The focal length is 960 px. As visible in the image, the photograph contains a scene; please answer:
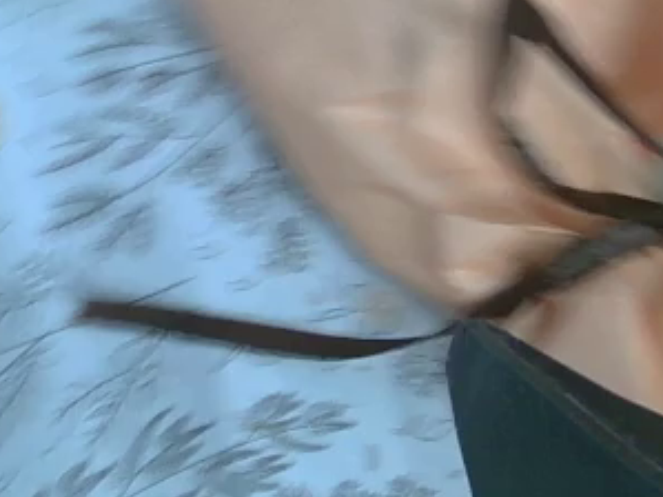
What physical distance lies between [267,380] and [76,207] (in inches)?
3.17

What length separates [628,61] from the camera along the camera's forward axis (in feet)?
0.88

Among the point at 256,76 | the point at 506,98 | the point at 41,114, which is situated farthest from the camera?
the point at 41,114

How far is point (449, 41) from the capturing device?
257 millimetres

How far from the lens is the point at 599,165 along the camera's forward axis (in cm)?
25.5

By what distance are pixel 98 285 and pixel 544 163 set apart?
136mm

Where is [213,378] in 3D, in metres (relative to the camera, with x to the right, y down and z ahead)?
(-0.037, 0.039, 0.290)

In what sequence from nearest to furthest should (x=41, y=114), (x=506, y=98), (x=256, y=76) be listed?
(x=506, y=98) → (x=256, y=76) → (x=41, y=114)

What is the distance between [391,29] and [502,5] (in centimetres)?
2.9

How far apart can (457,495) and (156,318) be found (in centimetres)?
10.5

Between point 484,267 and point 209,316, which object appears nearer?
point 484,267

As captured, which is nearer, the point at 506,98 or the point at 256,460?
the point at 506,98

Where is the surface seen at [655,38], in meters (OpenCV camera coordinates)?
(0.088, -0.058, 0.274)

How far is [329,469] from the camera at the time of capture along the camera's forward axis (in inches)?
11.42

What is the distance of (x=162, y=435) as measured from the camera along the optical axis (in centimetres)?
28.6

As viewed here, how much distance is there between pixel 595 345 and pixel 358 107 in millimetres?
87

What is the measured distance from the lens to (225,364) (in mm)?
291

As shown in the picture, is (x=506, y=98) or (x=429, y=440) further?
(x=429, y=440)

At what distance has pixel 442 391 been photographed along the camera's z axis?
298mm

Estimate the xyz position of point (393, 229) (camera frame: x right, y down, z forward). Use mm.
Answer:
(16, -5, 270)

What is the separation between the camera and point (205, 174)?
0.30 m

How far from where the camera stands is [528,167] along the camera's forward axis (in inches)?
10.15

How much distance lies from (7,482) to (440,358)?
13.5 cm
